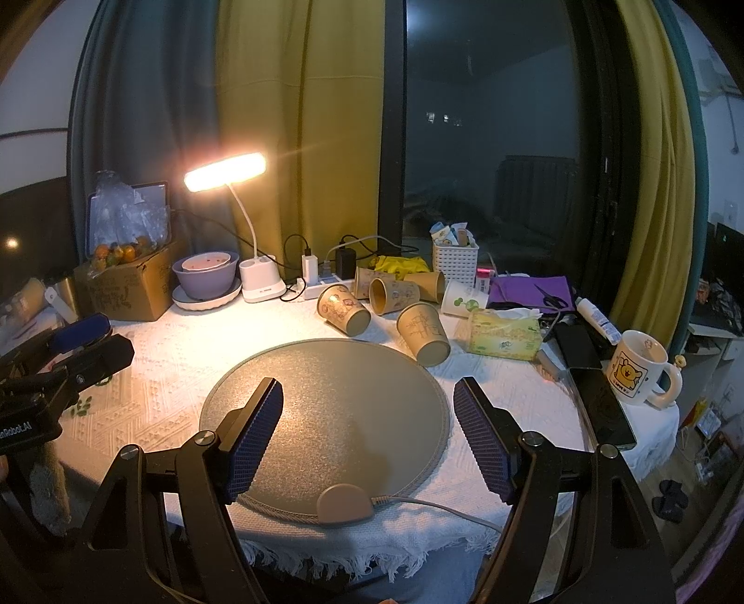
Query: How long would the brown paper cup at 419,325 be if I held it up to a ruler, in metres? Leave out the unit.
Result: 0.101
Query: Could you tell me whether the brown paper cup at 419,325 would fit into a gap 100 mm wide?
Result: Yes
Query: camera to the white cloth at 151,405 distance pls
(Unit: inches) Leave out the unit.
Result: 11.7
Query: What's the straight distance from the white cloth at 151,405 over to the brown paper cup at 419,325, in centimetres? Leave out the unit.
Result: 41.4
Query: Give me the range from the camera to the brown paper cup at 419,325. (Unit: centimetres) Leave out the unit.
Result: 41.6
